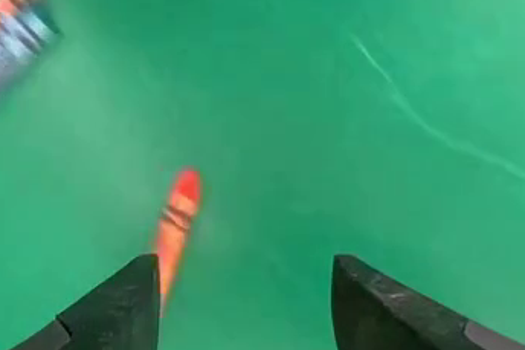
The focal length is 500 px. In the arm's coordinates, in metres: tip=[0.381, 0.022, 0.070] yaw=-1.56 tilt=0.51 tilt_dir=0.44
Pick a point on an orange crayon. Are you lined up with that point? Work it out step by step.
Orange crayon: at (174, 225)
Spot straight below the gripper: (284, 268)
Gap right in the picture ≈ -0.040 m
Gap up in the picture ≈ 0.015 m
Picture right, in the arm's axes = (cos(yaw), sin(yaw)) = (cos(-1.56), sin(-1.56)) = (0.011, -1.000)
Picture up, in the arm's axes = (-sin(yaw), cos(yaw)) = (1.000, 0.011)
Move = gap right * picture right + gap up * picture up = -0.040 * (0.011, -1.000) + 0.015 * (1.000, 0.011) = (0.015, 0.040) m
New position = tip + move = (0.381, 0.022) + (0.015, 0.040) = (0.396, 0.062) m
Length of the move = sqrt(0.015^2 + 0.040^2) = 0.043 m
Lined up (within 0.02 m)? 0.043 >= 0.02, so no
